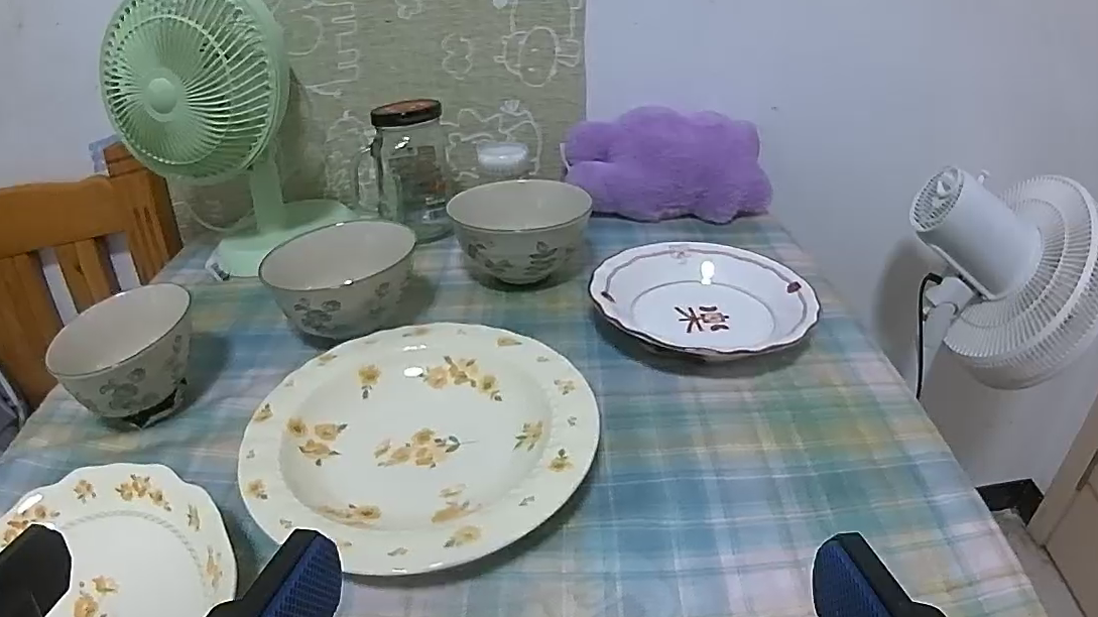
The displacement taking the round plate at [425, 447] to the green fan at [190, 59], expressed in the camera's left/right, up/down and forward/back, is 0.24m left, 0.31m up and 0.05m forward.
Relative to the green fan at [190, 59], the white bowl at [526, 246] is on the right in the image.
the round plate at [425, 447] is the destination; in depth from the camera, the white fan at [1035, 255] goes closer
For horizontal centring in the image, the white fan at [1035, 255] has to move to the left.
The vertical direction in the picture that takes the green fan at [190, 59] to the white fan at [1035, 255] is down.
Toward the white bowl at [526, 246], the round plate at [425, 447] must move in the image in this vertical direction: up.
